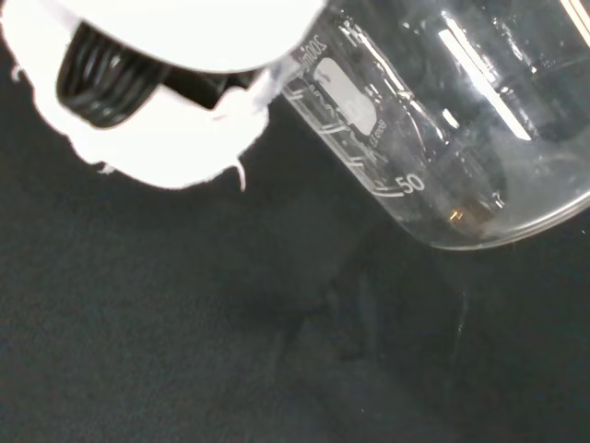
Q: how far away is the point at (407, 383) from the camera in this shot
Give it in millimeters. Leave out the unit.
A: 312
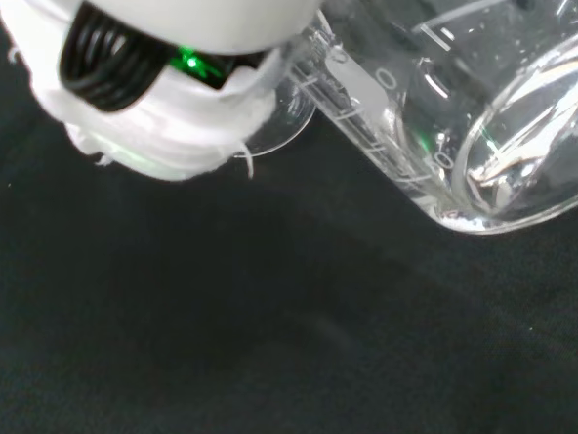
Q: how far away is the point at (213, 276) from the camera in this shot
Give it in millimeters. Leave out the unit.
A: 240
